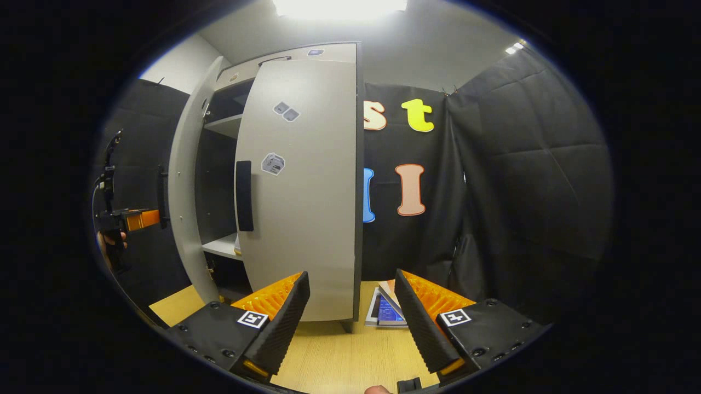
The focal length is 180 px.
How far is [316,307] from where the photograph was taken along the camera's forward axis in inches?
12.95

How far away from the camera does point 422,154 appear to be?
0.92m

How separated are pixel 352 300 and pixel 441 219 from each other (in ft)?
2.62

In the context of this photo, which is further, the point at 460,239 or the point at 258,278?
the point at 460,239

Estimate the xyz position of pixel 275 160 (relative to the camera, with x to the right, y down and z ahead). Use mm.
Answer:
(-140, -85, 290)

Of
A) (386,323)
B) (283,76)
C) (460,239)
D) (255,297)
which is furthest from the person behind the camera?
(460,239)

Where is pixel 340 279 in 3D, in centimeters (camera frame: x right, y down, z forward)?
(-2.3, 18.8, 33.4)

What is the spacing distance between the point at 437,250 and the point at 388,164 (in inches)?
25.52

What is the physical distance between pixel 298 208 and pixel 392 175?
28.38 inches

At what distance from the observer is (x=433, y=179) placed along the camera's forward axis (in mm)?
928

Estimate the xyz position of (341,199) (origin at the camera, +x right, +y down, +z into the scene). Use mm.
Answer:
(-19, -3, 324)

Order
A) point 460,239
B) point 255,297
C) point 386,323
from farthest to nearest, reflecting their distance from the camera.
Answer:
point 460,239 → point 386,323 → point 255,297

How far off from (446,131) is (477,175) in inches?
15.68

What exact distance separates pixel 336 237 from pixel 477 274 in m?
0.91

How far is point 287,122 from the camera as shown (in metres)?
0.29

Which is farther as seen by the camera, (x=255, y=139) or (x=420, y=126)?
(x=420, y=126)

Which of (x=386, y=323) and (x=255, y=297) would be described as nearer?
(x=255, y=297)

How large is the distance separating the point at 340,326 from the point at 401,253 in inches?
24.03

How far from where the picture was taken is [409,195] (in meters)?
0.93

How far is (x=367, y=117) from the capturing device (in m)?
0.91

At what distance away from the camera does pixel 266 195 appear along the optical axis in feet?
0.95

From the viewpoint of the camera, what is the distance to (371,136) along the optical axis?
3.006 ft

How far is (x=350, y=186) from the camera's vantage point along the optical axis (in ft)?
1.07
